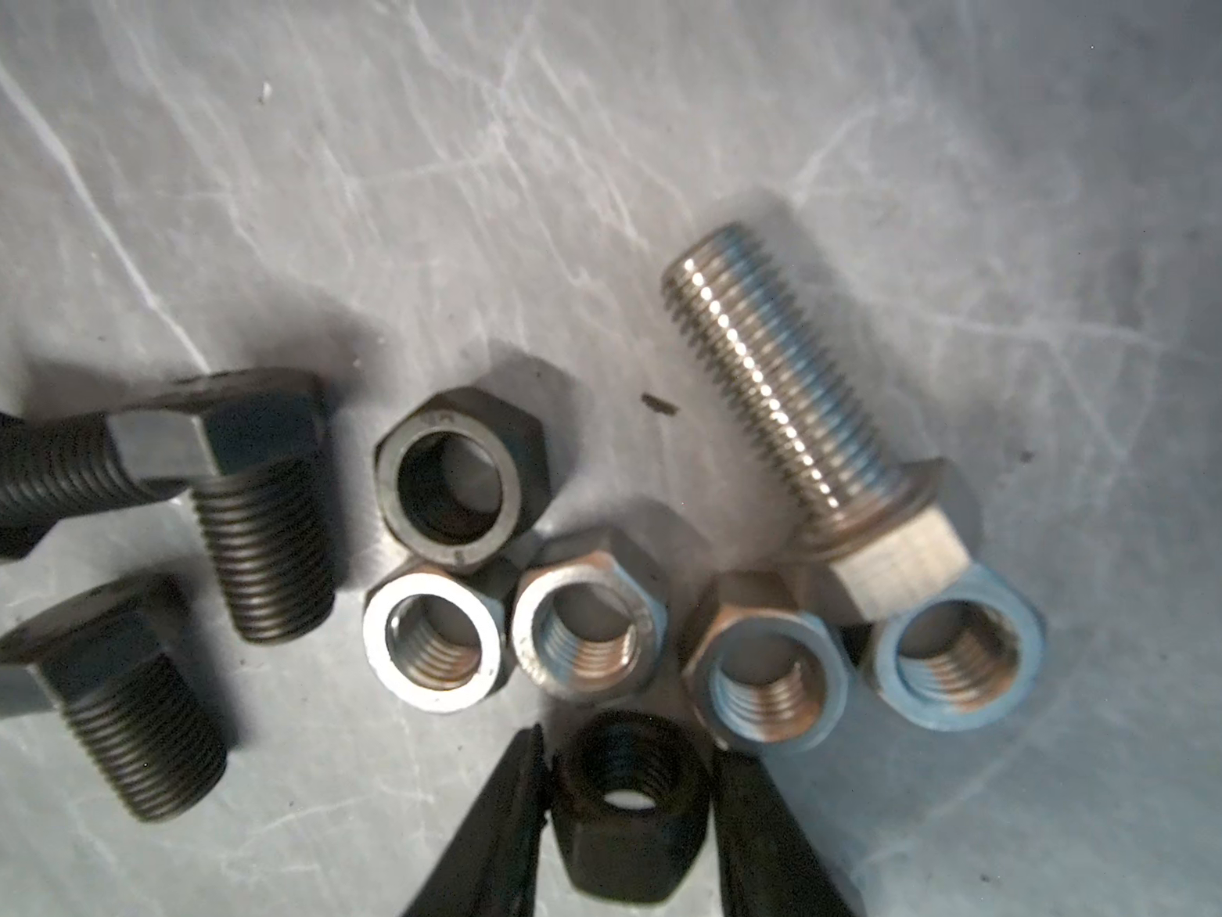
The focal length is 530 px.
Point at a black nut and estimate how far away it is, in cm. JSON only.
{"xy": [630, 852], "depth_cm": 7.8}
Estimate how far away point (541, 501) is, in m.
0.084
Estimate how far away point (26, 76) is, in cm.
8.7
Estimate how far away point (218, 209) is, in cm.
8.8
